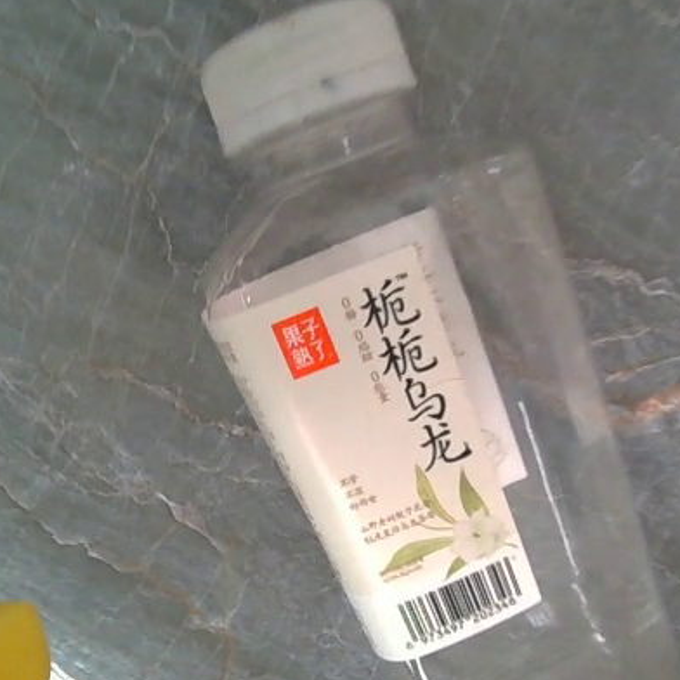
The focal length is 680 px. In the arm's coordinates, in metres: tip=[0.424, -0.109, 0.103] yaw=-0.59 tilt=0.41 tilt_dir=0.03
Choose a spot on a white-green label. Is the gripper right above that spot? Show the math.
White-green label: at (401, 455)
Going straight down, the gripper lands at: (314, 522)
Error right in the picture ≈ 0.016 m
Error up in the picture ≈ 0.013 m
Picture right, in the arm's axes = (cos(yaw), sin(yaw)) = (cos(-0.59), sin(-0.59)) = (0.831, -0.556)
Picture up, in the arm's axes = (-sin(yaw), cos(yaw)) = (0.556, 0.831)
Move = error right · picture right + error up · picture up = 0.016 · (0.831, -0.556) + 0.013 · (0.556, 0.831) = (0.021, 0.002) m
Target = tip + move = (0.424, -0.109) + (0.021, 0.002) = (0.445, -0.107) m
Length of the move = √(0.021² + 0.002²) = 0.021 m
Lined up (within 0.02 m)? 0.021 ≥ 0.02, so no
